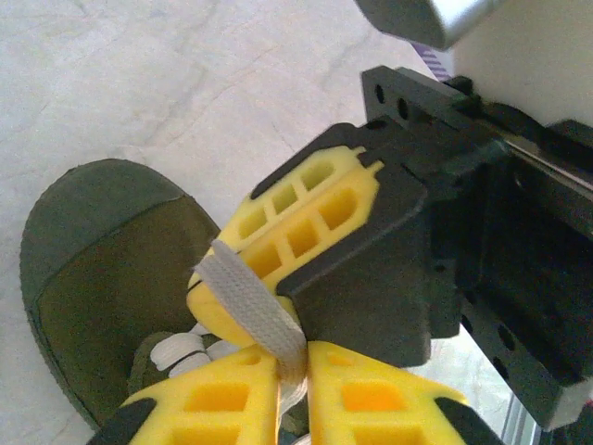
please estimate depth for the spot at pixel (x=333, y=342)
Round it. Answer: ~9 centimeters
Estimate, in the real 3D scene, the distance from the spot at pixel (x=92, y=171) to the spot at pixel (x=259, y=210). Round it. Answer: ~11 centimeters
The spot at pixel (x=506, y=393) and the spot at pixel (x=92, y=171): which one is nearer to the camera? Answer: The spot at pixel (x=92, y=171)
